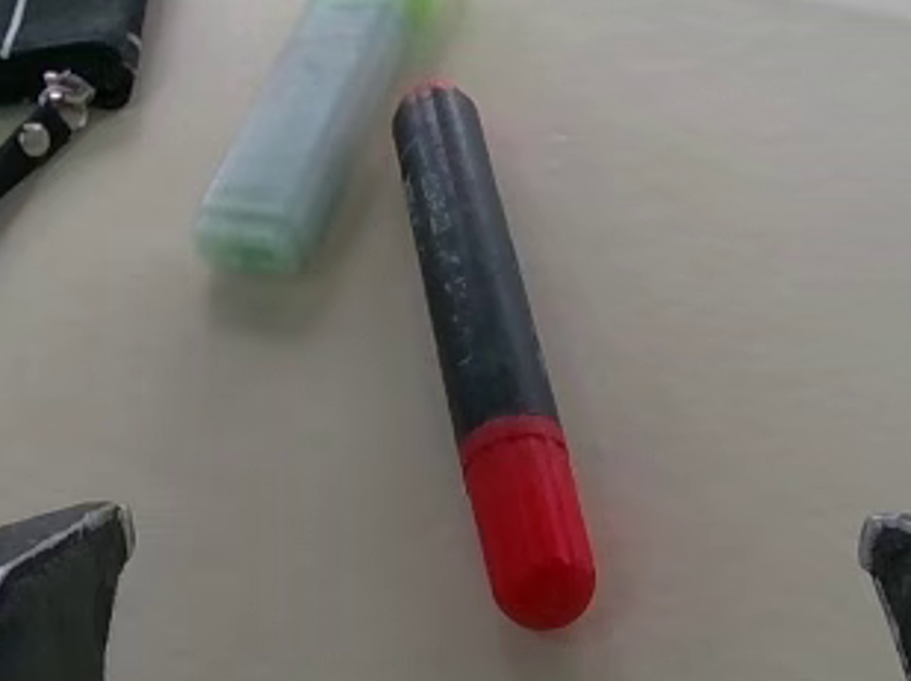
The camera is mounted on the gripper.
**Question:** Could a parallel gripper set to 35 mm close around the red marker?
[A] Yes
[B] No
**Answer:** A

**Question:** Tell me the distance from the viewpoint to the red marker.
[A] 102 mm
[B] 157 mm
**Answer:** B

